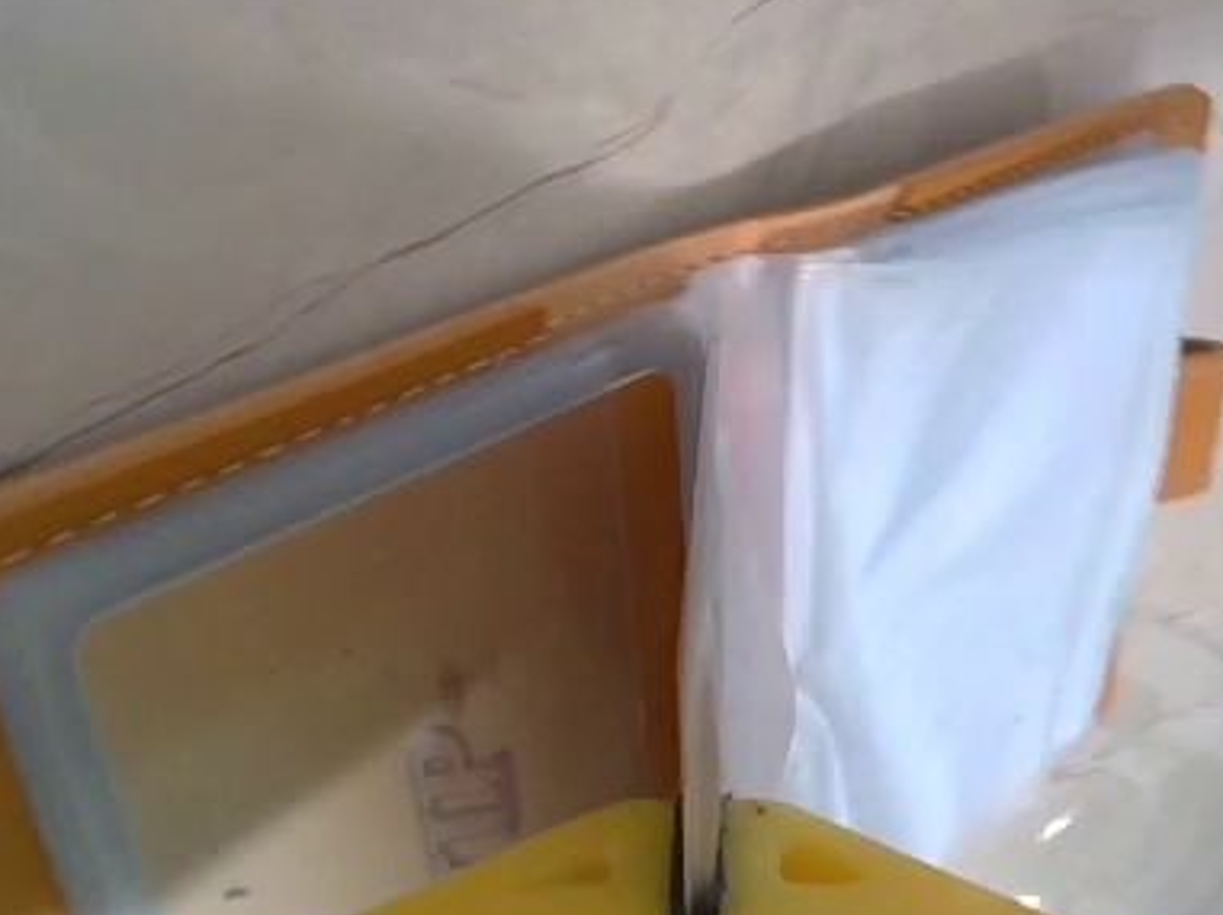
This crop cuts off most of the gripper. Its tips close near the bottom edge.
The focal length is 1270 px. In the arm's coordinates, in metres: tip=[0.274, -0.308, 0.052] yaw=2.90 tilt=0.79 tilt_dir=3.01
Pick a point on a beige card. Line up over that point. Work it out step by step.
Beige card: pixel (425, 679)
Going straight down, the gripper lands at: (482, 721)
Offset right in the picture ≈ -0.005 m
Offset up in the picture ≈ 0.007 m
Picture right, in the arm's axes = (cos(yaw), sin(yaw)) = (cos(2.90), sin(2.90)) = (-0.971, 0.239)
Picture up, in the arm's axes = (-sin(yaw), cos(yaw)) = (-0.239, -0.971)
Move = offset right × picture right + offset up × picture up = -0.005 × (-0.971, 0.239) + 0.007 × (-0.239, -0.971) = (0.003, -0.008) m
Target = tip + move = (0.274, -0.308) + (0.003, -0.008) = (0.277, -0.316) m
Distance to move = √(0.003² + (-0.008)²) = 0.009 m
Lined up before the move (within 0.02 m)? 0.009 < 0.02, so yes
